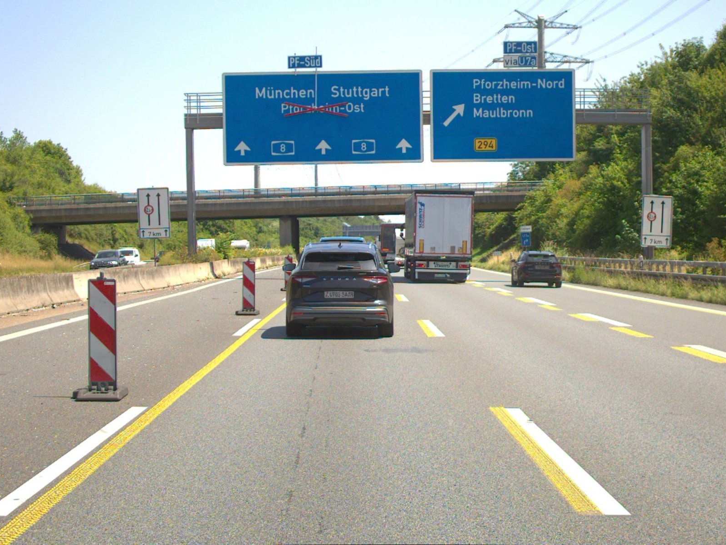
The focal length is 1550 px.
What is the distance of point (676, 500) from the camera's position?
9.41m

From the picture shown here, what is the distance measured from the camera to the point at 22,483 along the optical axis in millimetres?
10010

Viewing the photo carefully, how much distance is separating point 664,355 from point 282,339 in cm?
628

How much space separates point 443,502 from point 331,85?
209 ft

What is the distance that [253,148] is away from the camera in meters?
72.4

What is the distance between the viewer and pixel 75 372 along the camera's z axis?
61.6 feet

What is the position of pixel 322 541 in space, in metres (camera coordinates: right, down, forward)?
(-0.21, 1.37, 8.01)

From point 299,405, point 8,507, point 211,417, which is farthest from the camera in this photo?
point 299,405

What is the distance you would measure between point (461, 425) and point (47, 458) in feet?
12.5

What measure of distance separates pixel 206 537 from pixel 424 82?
64940 mm

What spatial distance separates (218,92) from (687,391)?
191 ft

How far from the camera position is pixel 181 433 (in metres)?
12.7

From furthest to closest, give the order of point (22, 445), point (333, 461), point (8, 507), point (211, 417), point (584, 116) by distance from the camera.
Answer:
point (584, 116)
point (211, 417)
point (22, 445)
point (333, 461)
point (8, 507)

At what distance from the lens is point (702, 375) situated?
18.9 meters

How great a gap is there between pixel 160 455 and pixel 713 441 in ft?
14.4

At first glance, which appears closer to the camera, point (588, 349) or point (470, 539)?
point (470, 539)

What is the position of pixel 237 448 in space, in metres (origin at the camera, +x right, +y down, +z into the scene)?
(-0.95, 1.32, 11.72)

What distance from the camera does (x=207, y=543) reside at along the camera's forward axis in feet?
26.1

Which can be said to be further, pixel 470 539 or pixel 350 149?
pixel 350 149

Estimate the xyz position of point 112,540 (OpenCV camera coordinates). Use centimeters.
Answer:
(-130, 138, 811)

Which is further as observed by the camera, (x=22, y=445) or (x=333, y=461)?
(x=22, y=445)

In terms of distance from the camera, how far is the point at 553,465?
11.0m

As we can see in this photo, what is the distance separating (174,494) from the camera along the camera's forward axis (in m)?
9.51
